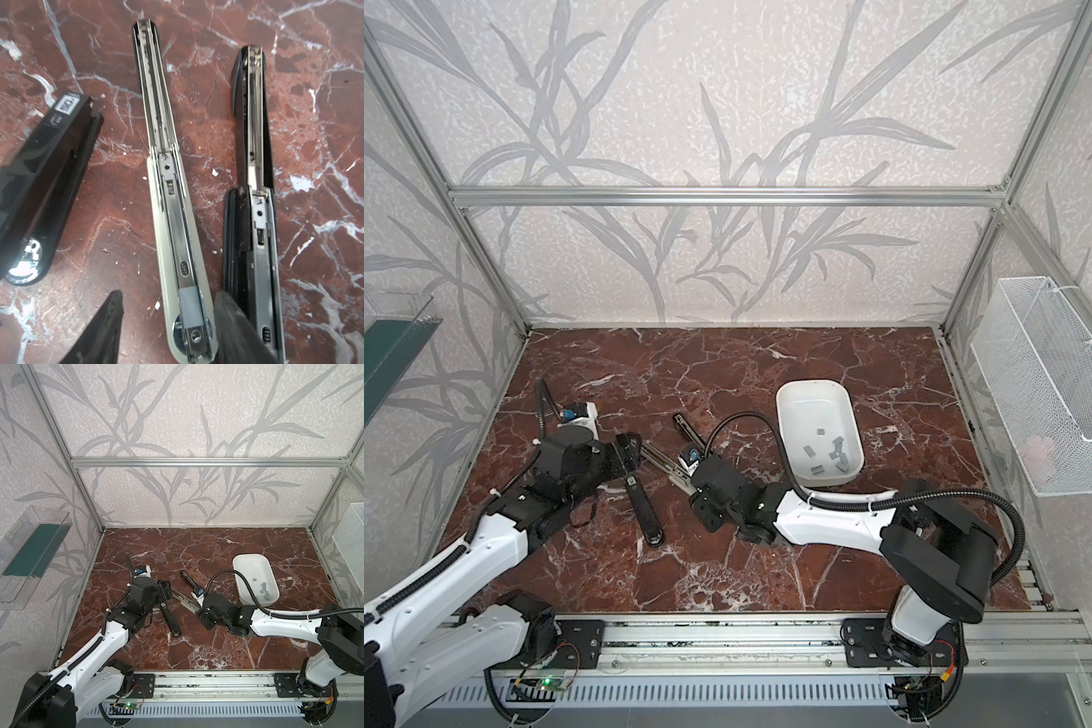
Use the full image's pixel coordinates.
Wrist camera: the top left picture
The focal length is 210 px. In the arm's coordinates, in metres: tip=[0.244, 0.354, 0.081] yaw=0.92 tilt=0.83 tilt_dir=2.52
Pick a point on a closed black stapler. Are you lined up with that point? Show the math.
Closed black stapler: pixel (22, 202)
Where the gripper would land if lowered vertically: (166, 287)
Gap right in the image ≈ -0.087 m
Gap up in the image ≈ 0.048 m
Image right, in the arm's axes = (cos(yaw), sin(yaw)) = (cos(0.92), sin(0.92)) = (0.606, 0.796)
Image up, in the arm's axes = (-sin(yaw), cos(yaw)) = (-0.796, 0.606)
Move = gap right * image right + gap up * image up = -0.087 * (0.606, 0.796) + 0.048 * (-0.796, 0.606) = (-0.091, -0.040) m
Target = tip + move = (0.244, 0.354) + (-0.091, -0.040) = (0.153, 0.314) m
Length of the move = sqrt((-0.091)^2 + (-0.040)^2) = 0.099 m
Lined up (within 0.02 m)? 0.099 >= 0.02, so no
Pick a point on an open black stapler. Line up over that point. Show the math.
Open black stapler: pixel (251, 189)
Where the gripper would land if lowered vertically: (166, 287)
Gap right in the image ≈ 0.064 m
Gap up in the image ≈ 0.064 m
Image right, in the arm's axes = (cos(yaw), sin(yaw)) = (cos(0.92), sin(0.92)) = (0.606, 0.796)
Image up, in the arm's axes = (-sin(yaw), cos(yaw)) = (-0.796, 0.606)
Move = gap right * image right + gap up * image up = 0.064 * (0.606, 0.796) + 0.064 * (-0.796, 0.606) = (-0.012, 0.090) m
Target = tip + move = (0.244, 0.354) + (-0.012, 0.090) = (0.232, 0.444) m
Length of the move = sqrt((-0.012)^2 + 0.090^2) = 0.091 m
Lined up before the move (within 0.02 m)? 0.091 >= 0.02, so no
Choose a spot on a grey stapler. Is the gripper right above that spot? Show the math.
Grey stapler: pixel (166, 189)
Where the gripper would land if lowered vertically: (166, 287)
Gap right in the image ≈ 0.001 m
Gap up in the image ≈ 0.066 m
Image right, in the arm's axes = (cos(yaw), sin(yaw)) = (cos(0.92), sin(0.92)) = (0.606, 0.796)
Image up, in the arm's axes = (-sin(yaw), cos(yaw)) = (-0.796, 0.606)
Move = gap right * image right + gap up * image up = 0.001 * (0.606, 0.796) + 0.066 * (-0.796, 0.606) = (-0.052, 0.041) m
Target = tip + move = (0.244, 0.354) + (-0.052, 0.041) = (0.192, 0.395) m
Length of the move = sqrt((-0.052)^2 + 0.041^2) = 0.066 m
Lined up (within 0.02 m)? 0.066 >= 0.02, so no
